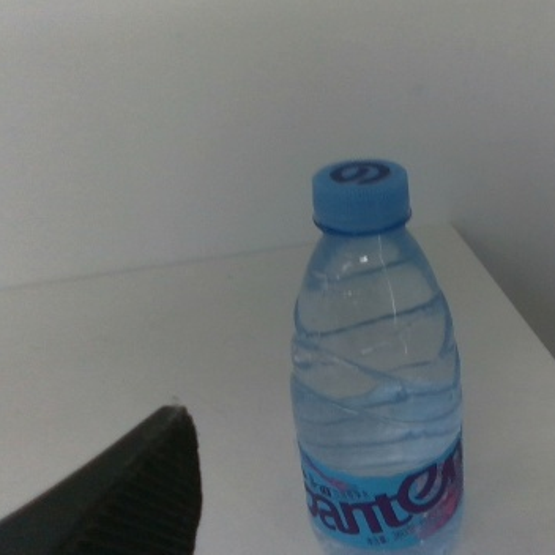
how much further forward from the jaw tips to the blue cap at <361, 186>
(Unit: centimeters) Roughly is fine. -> 11 centimeters ahead.
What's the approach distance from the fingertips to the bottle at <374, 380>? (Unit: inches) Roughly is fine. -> Still 4 inches.
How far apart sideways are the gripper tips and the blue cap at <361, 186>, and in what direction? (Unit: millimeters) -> For the blue cap at <361, 186>: 11 millimeters to the left.
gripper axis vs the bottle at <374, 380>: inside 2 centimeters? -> No.
